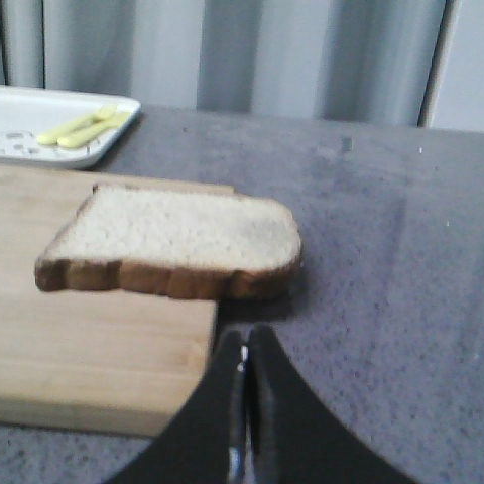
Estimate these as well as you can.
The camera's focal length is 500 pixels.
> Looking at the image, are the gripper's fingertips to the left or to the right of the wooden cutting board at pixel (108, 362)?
right
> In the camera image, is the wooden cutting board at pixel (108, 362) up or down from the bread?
down
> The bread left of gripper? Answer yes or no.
yes
